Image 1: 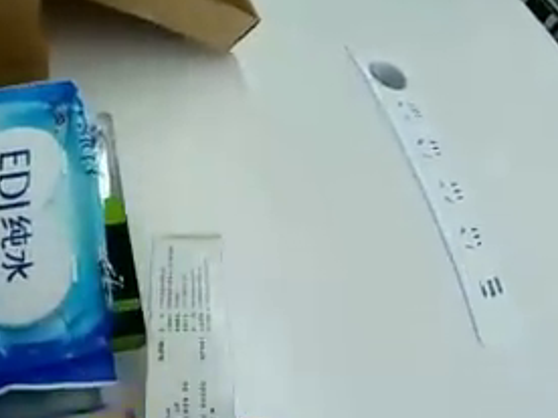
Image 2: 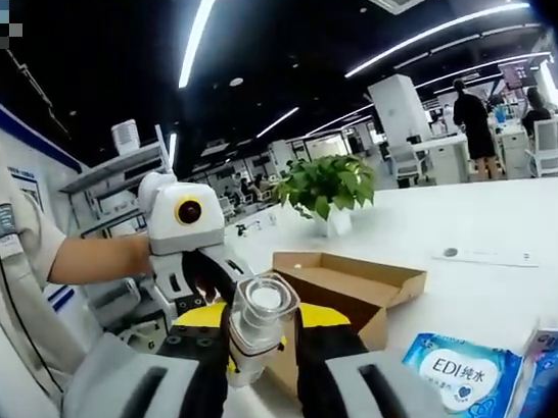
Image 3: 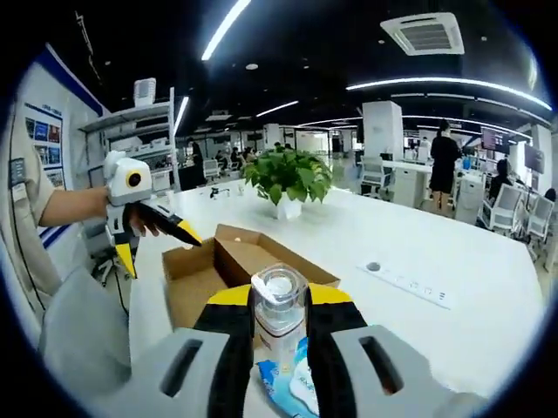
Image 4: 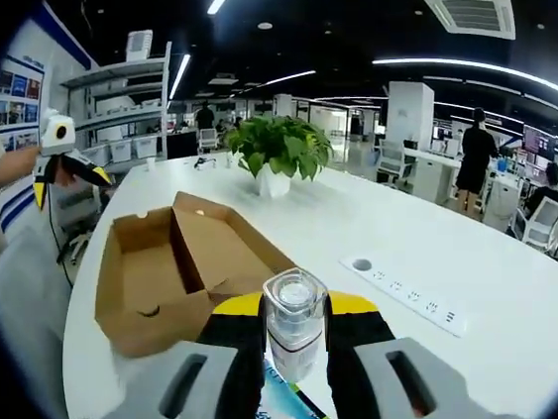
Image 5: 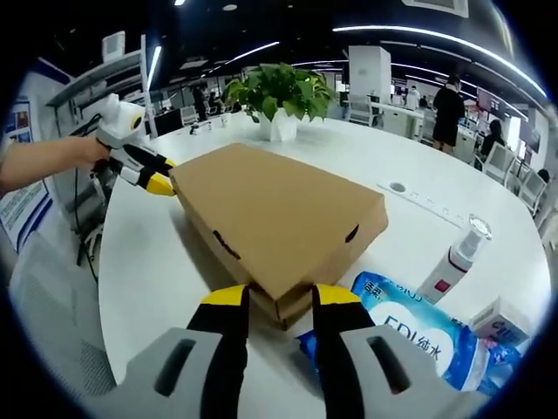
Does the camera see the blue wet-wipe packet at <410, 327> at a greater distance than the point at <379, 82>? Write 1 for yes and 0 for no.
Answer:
0
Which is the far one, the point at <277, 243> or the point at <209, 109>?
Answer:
point at <209, 109>
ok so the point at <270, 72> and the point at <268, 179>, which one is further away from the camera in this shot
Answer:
point at <270, 72>
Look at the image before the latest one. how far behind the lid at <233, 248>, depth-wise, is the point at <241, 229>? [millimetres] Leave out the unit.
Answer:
67
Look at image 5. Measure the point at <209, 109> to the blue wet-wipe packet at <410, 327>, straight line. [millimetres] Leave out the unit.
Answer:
6735
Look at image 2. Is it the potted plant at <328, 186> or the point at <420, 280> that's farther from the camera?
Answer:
potted plant at <328, 186>
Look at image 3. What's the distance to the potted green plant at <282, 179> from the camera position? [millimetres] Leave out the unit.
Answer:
686
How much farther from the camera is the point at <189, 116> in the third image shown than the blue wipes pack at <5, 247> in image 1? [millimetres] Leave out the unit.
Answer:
5018
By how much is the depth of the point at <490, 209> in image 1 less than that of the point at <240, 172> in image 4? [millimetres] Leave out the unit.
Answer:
739
